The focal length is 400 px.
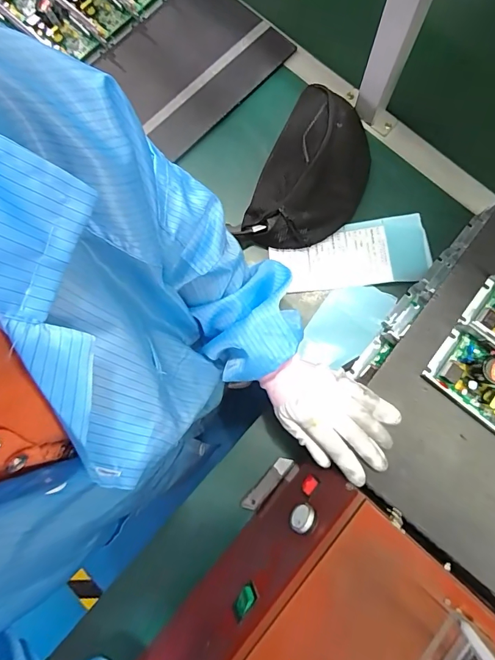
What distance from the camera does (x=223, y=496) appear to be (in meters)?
0.596

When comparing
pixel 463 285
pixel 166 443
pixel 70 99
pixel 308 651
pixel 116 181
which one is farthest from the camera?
pixel 463 285

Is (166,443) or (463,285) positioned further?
(463,285)

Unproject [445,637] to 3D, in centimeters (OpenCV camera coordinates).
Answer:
(18.6, 27.9, 40.3)

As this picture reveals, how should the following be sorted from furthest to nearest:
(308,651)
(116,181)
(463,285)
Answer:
(463,285) → (308,651) → (116,181)

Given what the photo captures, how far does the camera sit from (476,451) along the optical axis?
443 millimetres

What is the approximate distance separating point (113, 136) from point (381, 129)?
1.771ft

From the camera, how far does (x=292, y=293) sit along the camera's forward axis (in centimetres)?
60.8

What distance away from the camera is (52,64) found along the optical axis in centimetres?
20.1

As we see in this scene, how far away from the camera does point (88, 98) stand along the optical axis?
0.213 metres

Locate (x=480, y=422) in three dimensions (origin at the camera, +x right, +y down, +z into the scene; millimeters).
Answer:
(258, 97, 441)

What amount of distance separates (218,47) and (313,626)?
2.645 feet

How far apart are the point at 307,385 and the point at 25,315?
317 millimetres

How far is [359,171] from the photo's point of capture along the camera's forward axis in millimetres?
563

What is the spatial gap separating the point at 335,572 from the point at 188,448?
0.925 feet

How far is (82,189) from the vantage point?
0.681 feet

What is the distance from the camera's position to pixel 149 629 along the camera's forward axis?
57.0 centimetres

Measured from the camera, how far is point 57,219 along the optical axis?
8.16 inches

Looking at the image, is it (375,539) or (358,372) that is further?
(358,372)

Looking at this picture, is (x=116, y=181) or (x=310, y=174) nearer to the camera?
(x=116, y=181)

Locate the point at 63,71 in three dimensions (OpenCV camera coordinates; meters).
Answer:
(-0.098, -0.139, 0.203)

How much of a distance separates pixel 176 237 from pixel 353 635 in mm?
402

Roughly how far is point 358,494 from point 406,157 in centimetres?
51.1
